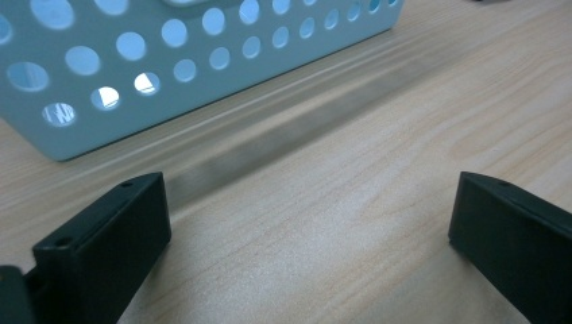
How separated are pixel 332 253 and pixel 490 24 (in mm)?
264

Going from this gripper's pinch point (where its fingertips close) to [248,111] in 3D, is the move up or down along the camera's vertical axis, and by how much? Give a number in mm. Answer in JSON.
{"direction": "up", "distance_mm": 39}

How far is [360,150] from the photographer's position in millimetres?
165

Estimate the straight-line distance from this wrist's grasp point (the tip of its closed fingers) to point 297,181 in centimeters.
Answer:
3.8

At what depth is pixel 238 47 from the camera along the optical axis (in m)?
0.167

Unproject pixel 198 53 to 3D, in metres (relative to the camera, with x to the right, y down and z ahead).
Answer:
(-0.046, -0.058, 0.154)

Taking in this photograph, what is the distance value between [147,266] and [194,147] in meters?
0.088

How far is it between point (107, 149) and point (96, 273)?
0.118 m

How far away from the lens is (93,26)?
4.64 inches

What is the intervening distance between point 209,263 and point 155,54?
10.2cm

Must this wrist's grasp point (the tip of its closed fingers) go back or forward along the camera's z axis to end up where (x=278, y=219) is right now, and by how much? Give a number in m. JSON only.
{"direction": "forward", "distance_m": 0.024}

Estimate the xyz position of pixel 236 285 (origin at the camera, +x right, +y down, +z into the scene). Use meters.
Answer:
(-0.020, 0.050, 0.119)

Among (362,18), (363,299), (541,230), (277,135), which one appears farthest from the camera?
(362,18)

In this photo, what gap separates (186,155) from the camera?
0.524 feet

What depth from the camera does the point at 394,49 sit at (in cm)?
23.0

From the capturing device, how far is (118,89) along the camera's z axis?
142mm

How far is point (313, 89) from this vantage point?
0.645 ft

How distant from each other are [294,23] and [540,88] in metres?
0.178

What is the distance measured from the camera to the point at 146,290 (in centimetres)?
9.5

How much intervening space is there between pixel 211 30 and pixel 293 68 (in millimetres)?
72

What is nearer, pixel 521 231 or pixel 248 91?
pixel 521 231

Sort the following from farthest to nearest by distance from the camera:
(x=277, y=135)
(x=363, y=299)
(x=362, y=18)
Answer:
(x=362, y=18) > (x=277, y=135) > (x=363, y=299)

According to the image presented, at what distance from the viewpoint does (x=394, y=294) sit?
11.8 centimetres

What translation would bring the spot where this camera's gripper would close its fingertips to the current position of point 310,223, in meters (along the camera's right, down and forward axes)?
(0.002, 0.021, 0.023)

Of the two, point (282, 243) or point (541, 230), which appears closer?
point (541, 230)

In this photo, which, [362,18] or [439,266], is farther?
[362,18]

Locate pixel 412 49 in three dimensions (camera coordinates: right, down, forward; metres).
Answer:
(0.100, -0.089, 0.231)
